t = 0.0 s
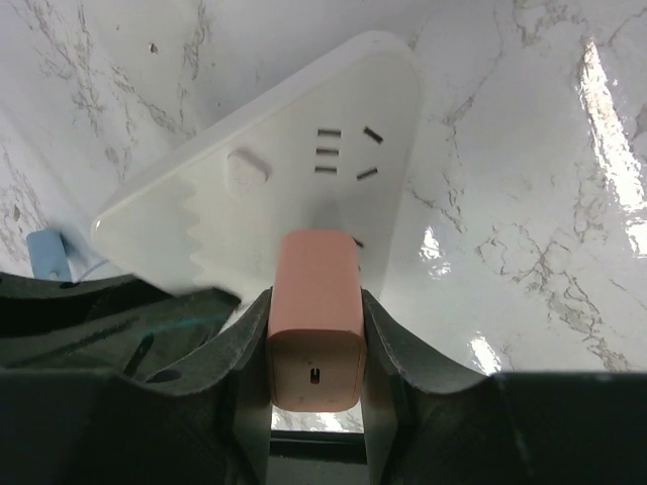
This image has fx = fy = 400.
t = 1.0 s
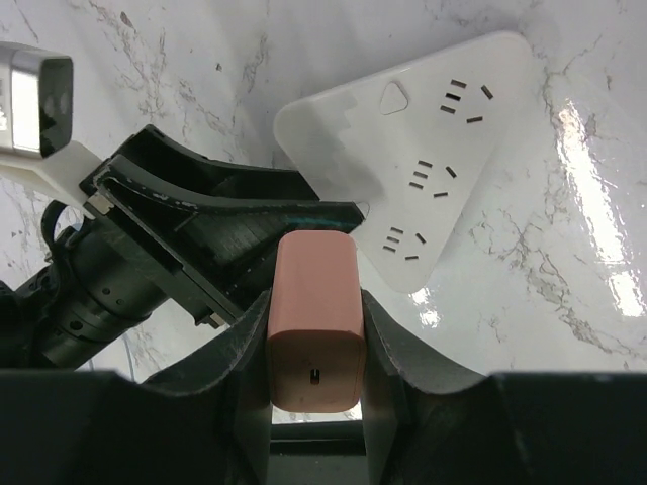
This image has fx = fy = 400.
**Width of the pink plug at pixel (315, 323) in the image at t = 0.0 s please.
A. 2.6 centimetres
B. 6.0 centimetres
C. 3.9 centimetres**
A

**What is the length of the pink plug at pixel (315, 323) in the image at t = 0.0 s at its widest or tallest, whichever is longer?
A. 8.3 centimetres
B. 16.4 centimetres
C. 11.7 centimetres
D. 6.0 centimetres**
D

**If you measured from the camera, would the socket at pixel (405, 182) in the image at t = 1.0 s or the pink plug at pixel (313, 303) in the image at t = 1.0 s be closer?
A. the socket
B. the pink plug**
B

